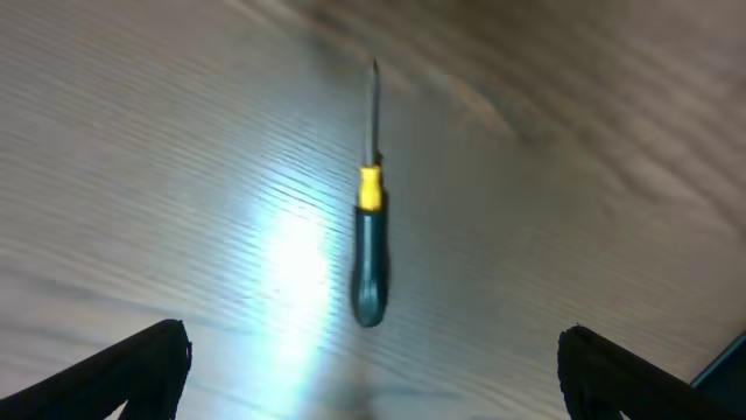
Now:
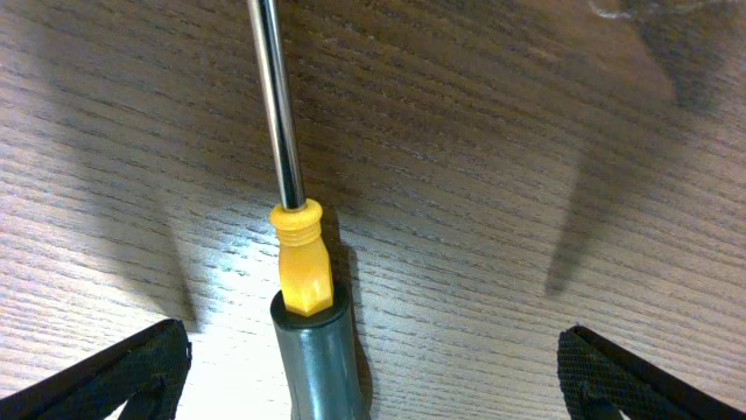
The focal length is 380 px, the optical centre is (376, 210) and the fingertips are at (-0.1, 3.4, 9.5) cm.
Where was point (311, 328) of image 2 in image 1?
[371, 215]
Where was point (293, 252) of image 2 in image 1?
[366, 183]
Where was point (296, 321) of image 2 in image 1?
[364, 212]
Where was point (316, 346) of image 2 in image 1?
[371, 224]
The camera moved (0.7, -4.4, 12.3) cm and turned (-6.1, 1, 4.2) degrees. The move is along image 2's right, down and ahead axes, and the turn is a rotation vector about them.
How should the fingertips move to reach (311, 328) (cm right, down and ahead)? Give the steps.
In image 1: (371, 215)
Lens distortion: small
Corrected for the turn = (371, 215) rotated by (6.1, -1, -4.2) degrees = (363, 175)
Shift in y = 175 - 328 = -153 px
Pixels from centre = 175 - 210 = -35 px
Depth = (focal length * move down - pixels from centre * move ahead) / shift = (380 * (-4.4) - (-35) * 12.3) / (-153) = (-1672 - (-430.5)) / (-153) = -1241.5 / (-153) = 8.1 cm
Right of the camera = (x - centre x) * depth / focal length = (311 - 376) * 8.1 / 380 = -1.4 cm
Down from the camera = (y - centre y) * depth / focal length = (328 - 210) * 8.1 / 380 = 2.5 cm
Offset = (right, down, depth) - fingertips = (-1.4, 2.5, 8.1) - (-0.1, 3.4, 9.5) = (-1.3, -0.9, -1.4) cm
Between the fingers? maybe
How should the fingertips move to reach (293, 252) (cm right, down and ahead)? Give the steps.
In image 1: (366, 183)
Lens distortion: small
Corrected for the turn = (366, 183) rotated by (6.1, -1, -4.2) degrees = (356, 143)
Shift in y = 143 - 252 = -109 px
Pixels from centre = 143 - 210 = -67 px
Depth = (focal length * move down - pixels from centre * move ahead) / shift = (380 * (-4.4) - (-67) * 12.3) / (-109) = (-1672 - (-824.1)) / (-109) = -847.9 / (-109) = 7.8 cm
Right of the camera = (x - centre x) * depth / focal length = (293 - 376) * 7.8 / 380 = -1.7 cm
Down from the camera = (y - centre y) * depth / focal length = (252 - 210) * 7.8 / 380 = 0.9 cm
Offset = (right, down, depth) - fingertips = (-1.7, 0.9, 7.8) - (-0.1, 3.4, 9.5) = (-1.6, -2.5, -1.7) cm
Between the fingers? no
